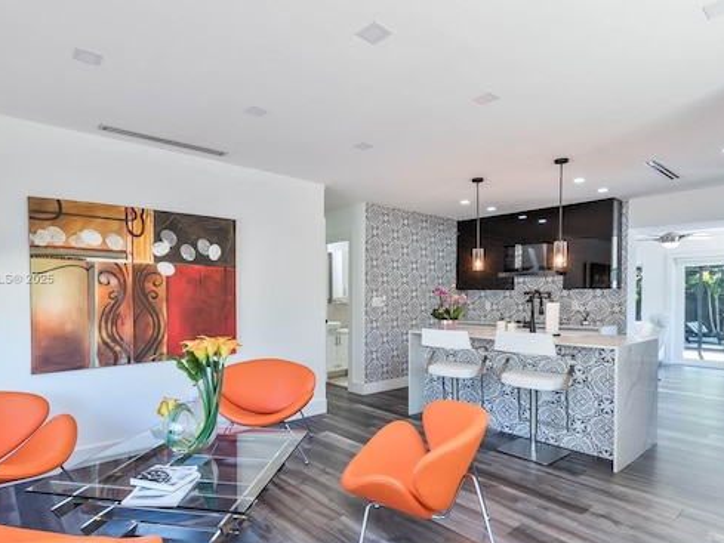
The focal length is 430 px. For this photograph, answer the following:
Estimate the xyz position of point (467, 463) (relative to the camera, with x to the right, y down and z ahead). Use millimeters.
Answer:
(491, 913, 2072)

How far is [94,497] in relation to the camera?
2026mm

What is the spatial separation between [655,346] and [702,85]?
240 centimetres

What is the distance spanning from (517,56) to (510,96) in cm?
50

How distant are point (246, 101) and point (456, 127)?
1.58 metres

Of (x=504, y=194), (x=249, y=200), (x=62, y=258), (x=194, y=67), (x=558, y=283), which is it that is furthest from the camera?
(x=558, y=283)

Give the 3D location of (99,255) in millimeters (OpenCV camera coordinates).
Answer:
(-2137, -130, 3419)

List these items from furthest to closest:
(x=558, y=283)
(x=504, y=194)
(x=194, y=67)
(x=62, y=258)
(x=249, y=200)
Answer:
(x=558, y=283) → (x=504, y=194) → (x=249, y=200) → (x=62, y=258) → (x=194, y=67)

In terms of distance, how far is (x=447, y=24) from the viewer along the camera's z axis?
2101mm

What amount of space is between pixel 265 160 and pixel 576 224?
4.45m

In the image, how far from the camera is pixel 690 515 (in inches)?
111

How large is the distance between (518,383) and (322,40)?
9.74ft

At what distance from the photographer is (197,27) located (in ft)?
6.78

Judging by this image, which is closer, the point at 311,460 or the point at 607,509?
the point at 607,509

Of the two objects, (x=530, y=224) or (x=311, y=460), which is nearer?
(x=311, y=460)

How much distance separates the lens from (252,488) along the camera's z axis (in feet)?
7.26

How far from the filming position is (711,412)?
527 centimetres

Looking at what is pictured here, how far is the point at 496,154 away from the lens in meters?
4.05

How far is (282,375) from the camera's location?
3.84m

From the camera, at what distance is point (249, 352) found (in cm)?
439

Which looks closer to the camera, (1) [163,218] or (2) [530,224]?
(1) [163,218]

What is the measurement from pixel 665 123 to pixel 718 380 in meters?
5.69

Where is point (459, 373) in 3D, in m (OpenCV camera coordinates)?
(0.89, 0.95, 4.06)
